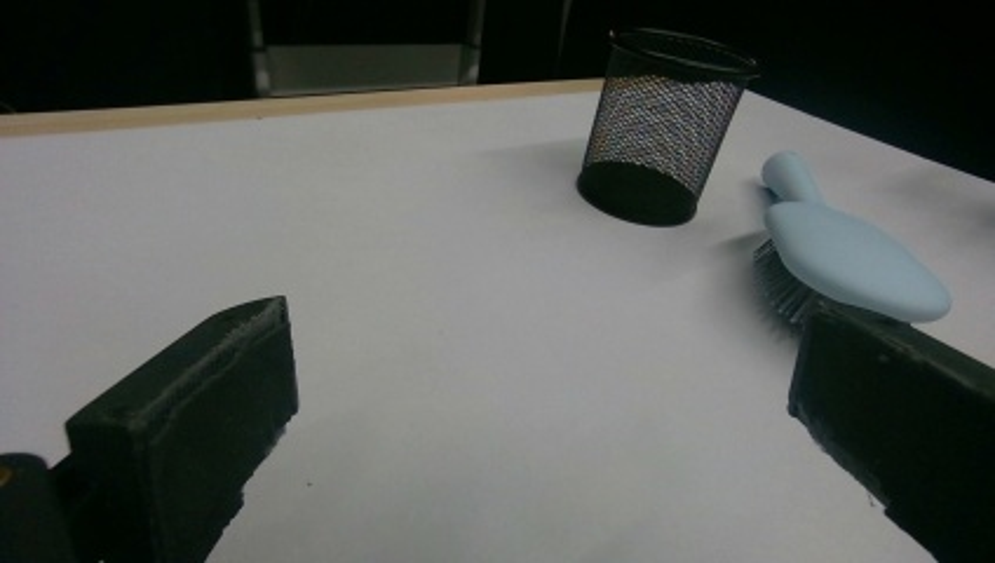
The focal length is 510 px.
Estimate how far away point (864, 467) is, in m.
0.073
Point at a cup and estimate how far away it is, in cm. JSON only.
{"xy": [679, 76], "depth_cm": 27.1}
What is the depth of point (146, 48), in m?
1.048
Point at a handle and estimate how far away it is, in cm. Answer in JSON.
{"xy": [784, 174], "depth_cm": 36.0}
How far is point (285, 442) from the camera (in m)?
0.165
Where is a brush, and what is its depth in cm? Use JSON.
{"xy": [831, 259], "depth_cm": 22.5}
